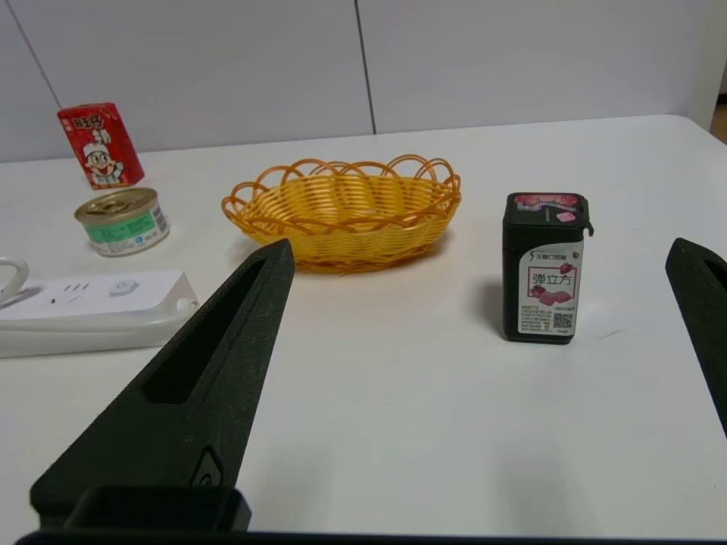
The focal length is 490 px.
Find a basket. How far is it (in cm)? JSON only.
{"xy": [373, 224], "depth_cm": 35.6}
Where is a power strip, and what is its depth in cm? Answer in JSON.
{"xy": [138, 297], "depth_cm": 31.8}
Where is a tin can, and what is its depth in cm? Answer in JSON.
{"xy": [120, 218], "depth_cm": 41.4}
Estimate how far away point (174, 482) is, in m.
0.06
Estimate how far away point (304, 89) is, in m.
0.62
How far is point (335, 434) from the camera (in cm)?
26.0
